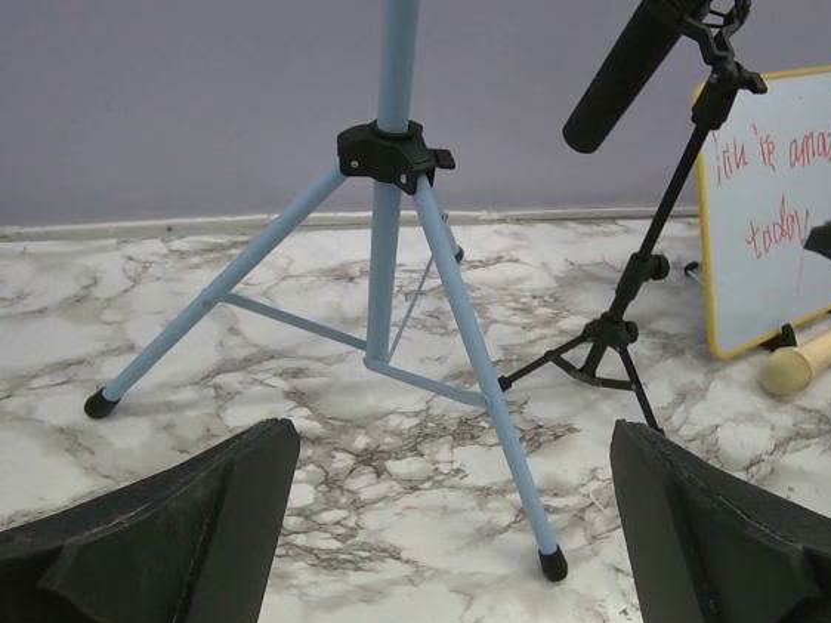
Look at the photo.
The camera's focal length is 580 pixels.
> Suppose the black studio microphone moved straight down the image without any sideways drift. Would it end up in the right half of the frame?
yes
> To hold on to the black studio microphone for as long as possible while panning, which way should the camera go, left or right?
right
